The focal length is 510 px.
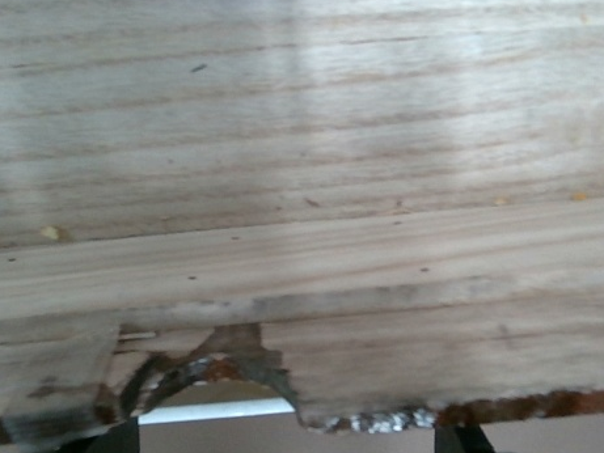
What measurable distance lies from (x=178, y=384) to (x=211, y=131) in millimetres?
80

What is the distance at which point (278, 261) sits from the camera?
155 millimetres

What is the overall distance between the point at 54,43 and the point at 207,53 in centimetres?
4.3

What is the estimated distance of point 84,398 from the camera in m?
0.11

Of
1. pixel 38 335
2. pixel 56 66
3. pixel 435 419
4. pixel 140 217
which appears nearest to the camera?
pixel 435 419

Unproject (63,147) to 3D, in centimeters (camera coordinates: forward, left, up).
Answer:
(16.0, 7.4, 2.5)

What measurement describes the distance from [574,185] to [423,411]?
11.7 centimetres

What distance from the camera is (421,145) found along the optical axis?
167mm

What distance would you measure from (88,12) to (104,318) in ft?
0.28

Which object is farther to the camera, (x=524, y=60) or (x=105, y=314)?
(x=524, y=60)

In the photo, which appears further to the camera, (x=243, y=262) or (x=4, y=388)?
(x=243, y=262)

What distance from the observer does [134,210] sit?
0.17 metres

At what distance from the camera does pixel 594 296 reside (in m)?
0.13

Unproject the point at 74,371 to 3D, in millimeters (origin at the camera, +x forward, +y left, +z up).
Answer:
(115, 51, -33)

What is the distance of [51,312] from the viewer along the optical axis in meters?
0.14

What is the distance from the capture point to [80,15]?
14.4cm

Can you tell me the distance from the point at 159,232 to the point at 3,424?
8.1 centimetres

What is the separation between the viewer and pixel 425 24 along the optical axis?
0.15 m

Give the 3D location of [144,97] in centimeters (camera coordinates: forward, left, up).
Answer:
(15.5, 4.8, 3.9)

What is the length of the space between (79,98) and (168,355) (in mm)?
85

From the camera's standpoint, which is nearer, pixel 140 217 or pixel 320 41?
pixel 320 41

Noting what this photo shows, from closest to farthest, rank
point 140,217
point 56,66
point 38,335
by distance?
point 38,335 < point 56,66 < point 140,217

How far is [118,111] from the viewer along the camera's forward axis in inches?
6.17
